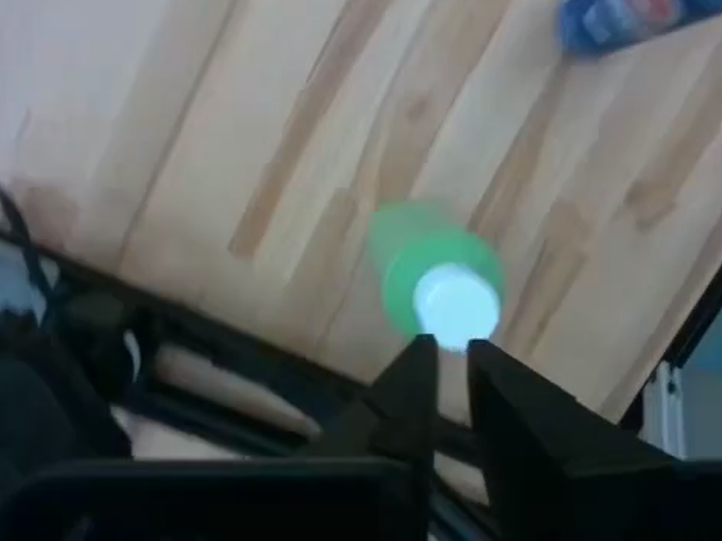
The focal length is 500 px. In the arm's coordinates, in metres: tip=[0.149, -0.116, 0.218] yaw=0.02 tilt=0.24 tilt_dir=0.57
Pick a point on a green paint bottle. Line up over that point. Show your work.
Green paint bottle: pixel (439, 265)
Where the gripper would land: (355, 226)
Offset right in the image ~ 0.017 m
Offset up in the image ~ 0.005 m (measured parallel to the ground, though from here the point appears below the landing spot)
Image right, in the arm's axes = (cos(yaw), sin(yaw)) = (cos(0.02), sin(0.02)) = (1.000, 0.020)
Image up, in the arm's axes = (-sin(yaw), cos(yaw)) = (-0.020, 1.000)
Move = offset right * image right + offset up * image up = 0.017 * (1.000, 0.020) + 0.005 * (-0.020, 1.000) = (0.017, 0.005) m
Target = tip + move = (0.149, -0.116) + (0.017, 0.005) = (0.166, -0.111) m
Distance to move = sqrt(0.017**2 + 0.005**2) = 0.018 m
Lined up before moving (within 0.02 m)? 0.018 < 0.02, so yes
